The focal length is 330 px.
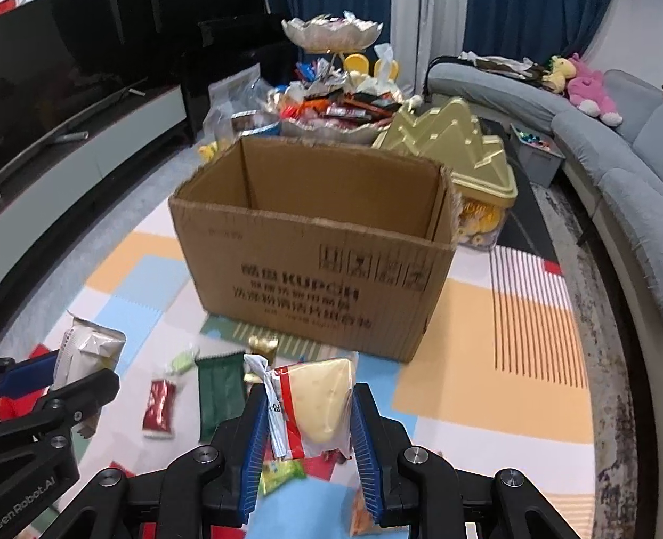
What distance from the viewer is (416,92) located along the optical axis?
2.254 metres

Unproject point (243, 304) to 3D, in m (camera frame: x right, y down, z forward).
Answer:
(-0.087, 0.034, 0.316)

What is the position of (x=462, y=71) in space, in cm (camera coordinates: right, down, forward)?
(76.6, -116.1, 155.2)

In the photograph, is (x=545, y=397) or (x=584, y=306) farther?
(x=584, y=306)

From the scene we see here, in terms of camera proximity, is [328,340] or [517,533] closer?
[517,533]

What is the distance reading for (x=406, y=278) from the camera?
0.230 meters

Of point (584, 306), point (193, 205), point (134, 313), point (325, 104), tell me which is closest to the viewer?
point (193, 205)

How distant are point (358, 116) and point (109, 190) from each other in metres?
1.432

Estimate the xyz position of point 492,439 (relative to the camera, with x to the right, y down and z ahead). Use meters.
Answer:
(0.159, 0.157, 0.258)

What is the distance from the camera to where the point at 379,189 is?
347 mm

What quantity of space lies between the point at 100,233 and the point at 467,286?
4.574 ft

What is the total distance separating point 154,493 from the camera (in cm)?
5.5

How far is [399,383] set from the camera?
0.992 ft

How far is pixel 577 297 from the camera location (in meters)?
0.921

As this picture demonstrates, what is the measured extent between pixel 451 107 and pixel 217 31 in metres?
1.691

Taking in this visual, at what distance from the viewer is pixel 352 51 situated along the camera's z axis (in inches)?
21.21

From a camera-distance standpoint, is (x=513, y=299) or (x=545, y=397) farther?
(x=513, y=299)

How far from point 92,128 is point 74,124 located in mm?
174

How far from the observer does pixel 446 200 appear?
0.922ft

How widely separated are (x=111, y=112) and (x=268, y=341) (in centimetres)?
161.7

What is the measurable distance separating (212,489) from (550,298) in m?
0.472

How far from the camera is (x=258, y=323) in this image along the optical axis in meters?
0.333

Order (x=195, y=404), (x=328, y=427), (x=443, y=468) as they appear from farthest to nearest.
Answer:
(x=195, y=404)
(x=328, y=427)
(x=443, y=468)
